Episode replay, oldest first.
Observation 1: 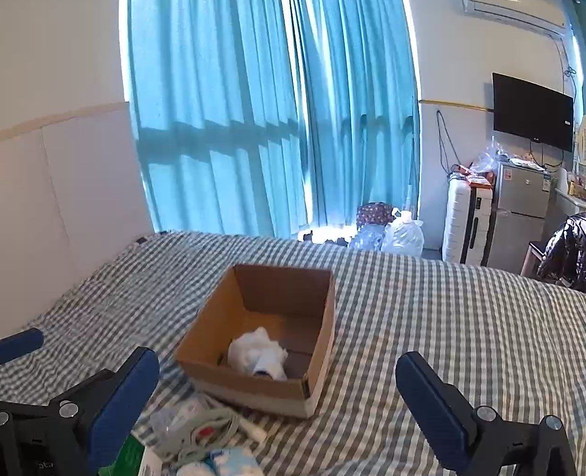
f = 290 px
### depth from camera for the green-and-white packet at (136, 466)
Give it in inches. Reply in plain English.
Its depth is about 8.2 inches.

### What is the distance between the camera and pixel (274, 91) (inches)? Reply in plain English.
The depth is 69.5 inches.

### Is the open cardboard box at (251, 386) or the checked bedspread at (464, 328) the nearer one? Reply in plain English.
Looks like the open cardboard box.

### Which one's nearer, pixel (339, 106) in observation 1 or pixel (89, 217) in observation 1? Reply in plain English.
Pixel (89, 217) in observation 1 sits closer.

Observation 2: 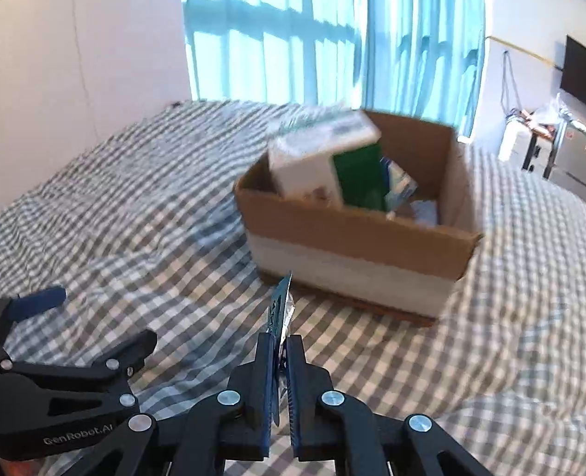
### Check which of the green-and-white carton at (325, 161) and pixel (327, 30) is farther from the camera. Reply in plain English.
Pixel (327, 30) lies farther out.

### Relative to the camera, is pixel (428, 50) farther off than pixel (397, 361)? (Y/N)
Y

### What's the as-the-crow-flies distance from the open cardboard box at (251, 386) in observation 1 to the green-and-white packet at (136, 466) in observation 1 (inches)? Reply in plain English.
Looks like 7.2 inches.

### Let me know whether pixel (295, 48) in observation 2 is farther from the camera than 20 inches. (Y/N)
Y

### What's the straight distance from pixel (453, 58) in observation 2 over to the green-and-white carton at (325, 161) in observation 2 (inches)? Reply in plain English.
Estimated: 87.0 inches.

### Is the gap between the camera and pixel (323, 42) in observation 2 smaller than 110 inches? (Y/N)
Y

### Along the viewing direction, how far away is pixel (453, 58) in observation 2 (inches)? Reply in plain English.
Depth: 60.6 inches.

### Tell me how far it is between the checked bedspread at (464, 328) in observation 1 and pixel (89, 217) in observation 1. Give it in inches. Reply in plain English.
The distance is about 38.9 inches.

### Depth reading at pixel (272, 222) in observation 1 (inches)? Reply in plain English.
About 73.8 inches.

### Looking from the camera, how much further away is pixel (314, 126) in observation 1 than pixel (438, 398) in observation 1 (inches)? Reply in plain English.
Pixel (314, 126) in observation 1 is farther by 85.4 inches.

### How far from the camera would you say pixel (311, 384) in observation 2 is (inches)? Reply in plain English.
Its depth is about 3.0 inches.

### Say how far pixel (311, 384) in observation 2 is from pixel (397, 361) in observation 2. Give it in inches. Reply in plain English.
That's roughly 6.5 inches.

